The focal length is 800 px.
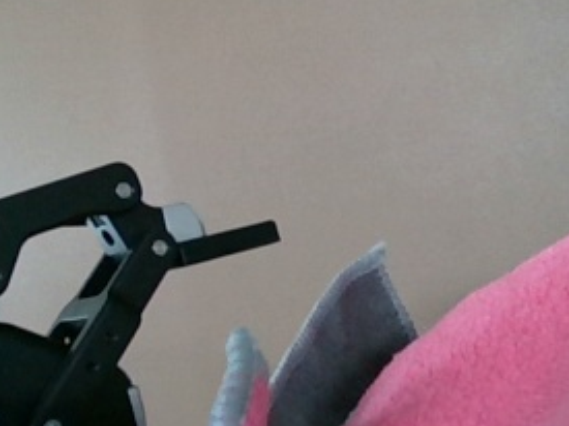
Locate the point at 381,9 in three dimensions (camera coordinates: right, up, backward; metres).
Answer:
(0.063, 0.132, -0.520)

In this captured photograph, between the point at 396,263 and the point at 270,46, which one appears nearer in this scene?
the point at 396,263

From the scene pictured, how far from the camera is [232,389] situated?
0.16m

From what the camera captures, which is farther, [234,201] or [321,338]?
[234,201]

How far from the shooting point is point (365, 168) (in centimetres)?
53.1

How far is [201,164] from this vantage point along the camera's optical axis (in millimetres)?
605

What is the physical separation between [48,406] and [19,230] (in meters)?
0.06

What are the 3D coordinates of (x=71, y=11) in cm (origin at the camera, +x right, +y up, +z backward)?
(-17.8, 16.9, -67.3)

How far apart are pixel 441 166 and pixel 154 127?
0.788ft

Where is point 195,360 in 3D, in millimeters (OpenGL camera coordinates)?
(-68, -114, -617)

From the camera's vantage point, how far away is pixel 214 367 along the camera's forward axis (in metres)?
0.61

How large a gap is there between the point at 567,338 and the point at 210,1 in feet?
1.49

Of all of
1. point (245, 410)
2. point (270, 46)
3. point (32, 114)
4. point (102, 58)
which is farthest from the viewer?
point (32, 114)

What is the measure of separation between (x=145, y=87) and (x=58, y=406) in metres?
0.42

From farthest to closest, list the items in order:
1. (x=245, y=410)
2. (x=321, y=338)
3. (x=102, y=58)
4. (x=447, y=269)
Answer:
1. (x=102, y=58)
2. (x=447, y=269)
3. (x=321, y=338)
4. (x=245, y=410)

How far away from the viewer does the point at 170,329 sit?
0.63 meters

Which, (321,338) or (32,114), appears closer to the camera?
(321,338)

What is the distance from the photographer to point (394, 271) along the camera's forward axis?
0.52m

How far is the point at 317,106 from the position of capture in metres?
0.55

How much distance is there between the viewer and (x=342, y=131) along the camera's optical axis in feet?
1.77

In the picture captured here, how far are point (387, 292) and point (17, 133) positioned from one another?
575 mm

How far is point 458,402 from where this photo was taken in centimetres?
19.0

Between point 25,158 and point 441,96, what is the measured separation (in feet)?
1.28
